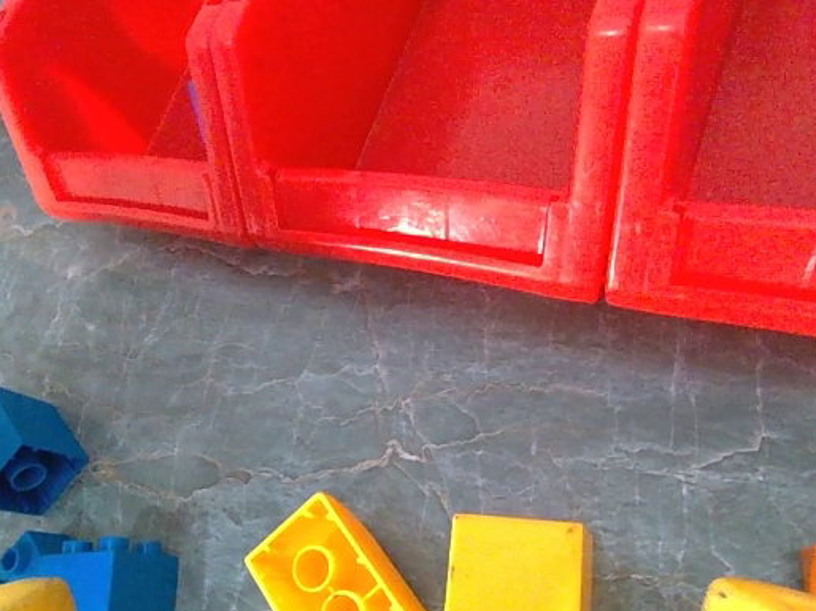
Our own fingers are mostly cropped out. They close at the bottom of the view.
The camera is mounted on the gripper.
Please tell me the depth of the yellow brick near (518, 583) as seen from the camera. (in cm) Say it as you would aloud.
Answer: fifteen centimetres
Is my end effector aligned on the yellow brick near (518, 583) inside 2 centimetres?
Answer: no
